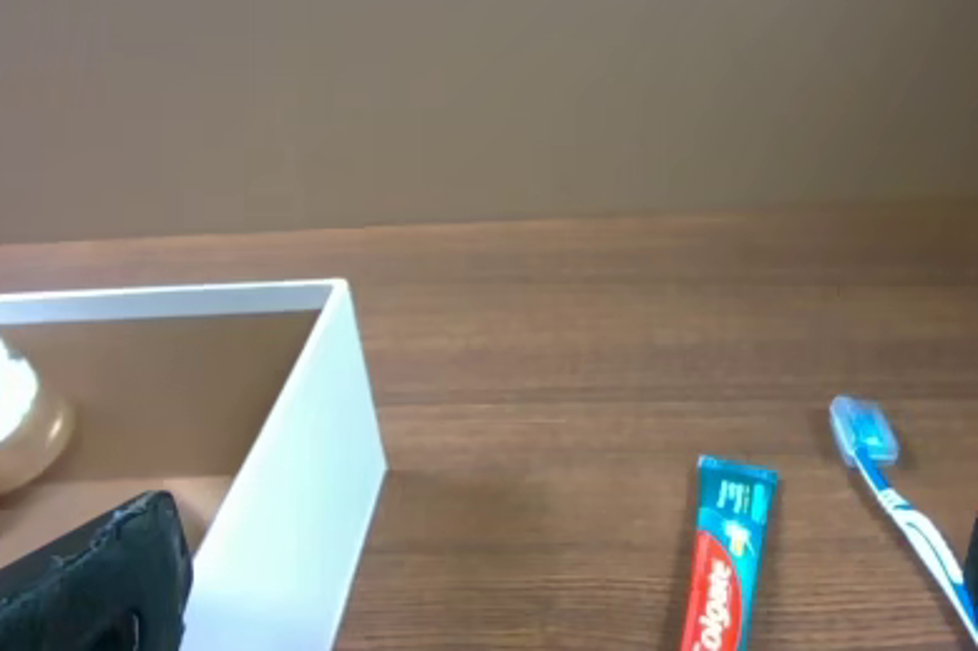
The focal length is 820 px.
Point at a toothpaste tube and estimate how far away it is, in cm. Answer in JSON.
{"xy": [737, 486], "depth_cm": 34.8}
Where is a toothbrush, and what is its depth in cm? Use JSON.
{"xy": [866, 438], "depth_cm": 37.2}
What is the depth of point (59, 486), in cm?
37.5
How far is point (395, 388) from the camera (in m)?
0.44
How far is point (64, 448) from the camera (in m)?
0.37
